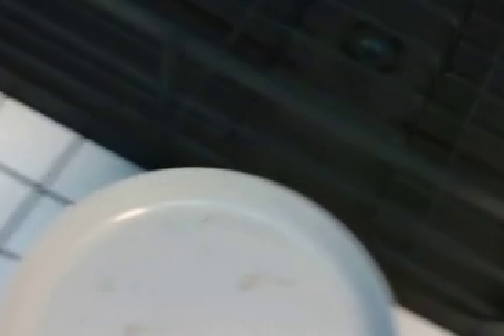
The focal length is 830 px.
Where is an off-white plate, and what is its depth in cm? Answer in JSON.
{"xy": [193, 310], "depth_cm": 43.0}
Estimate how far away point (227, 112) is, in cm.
52.5
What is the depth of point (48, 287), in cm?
40.4
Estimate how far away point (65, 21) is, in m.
0.525
